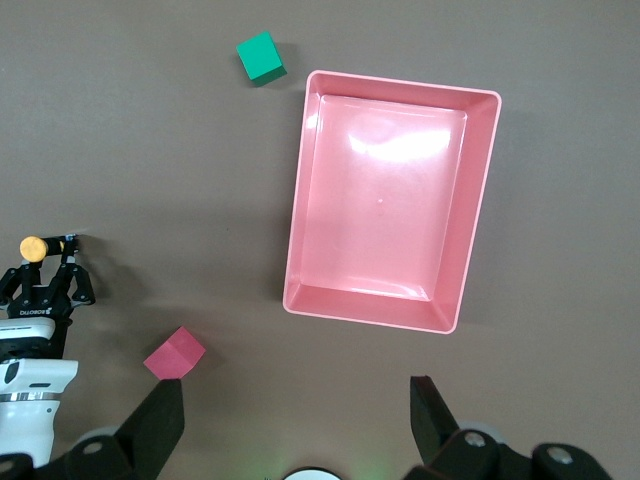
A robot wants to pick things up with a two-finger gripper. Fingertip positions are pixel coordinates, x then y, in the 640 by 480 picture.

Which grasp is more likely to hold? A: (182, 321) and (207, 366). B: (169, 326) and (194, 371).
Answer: B

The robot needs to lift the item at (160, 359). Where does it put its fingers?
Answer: [[161, 338], [195, 368]]

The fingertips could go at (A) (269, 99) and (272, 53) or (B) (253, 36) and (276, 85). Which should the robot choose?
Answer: B

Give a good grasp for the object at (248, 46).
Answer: [[242, 72], [286, 50]]

